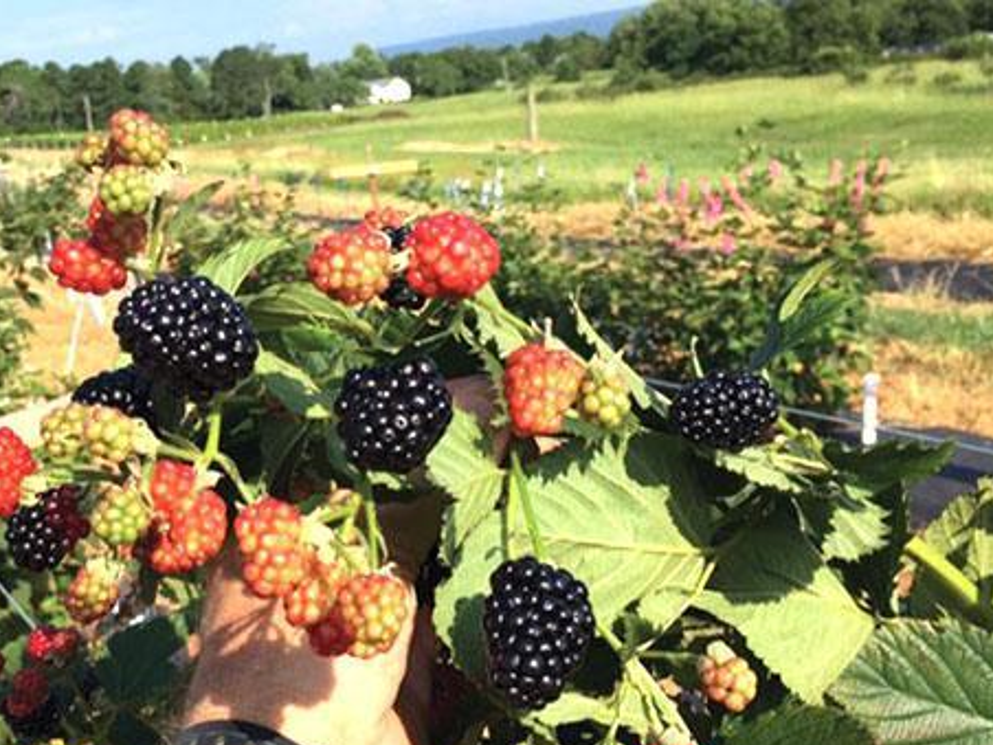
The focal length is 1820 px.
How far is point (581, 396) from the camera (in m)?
0.398
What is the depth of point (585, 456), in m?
0.428
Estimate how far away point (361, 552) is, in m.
0.394
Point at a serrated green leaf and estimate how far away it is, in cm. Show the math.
Location: (625, 519)
Endpoints: (532, 475), (706, 559)
Apparent size = sqrt((706 - 532)^2 + (559 - 475)^2) = 193 px
Real size ≈ 4.6 cm
Depth = focal length * real size / apparent size = 1820 * 4.6 / 193 = 43.4 cm
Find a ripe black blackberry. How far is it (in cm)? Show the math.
Location: (534, 631)
Endpoints: (530, 708), (539, 563)
Apparent size = sqrt((539 - 530)^2 + (708 - 563)^2) = 145 px
Real size ≈ 3.1 cm
Depth = focal length * real size / apparent size = 1820 * 3.1 / 145 = 38.9 cm
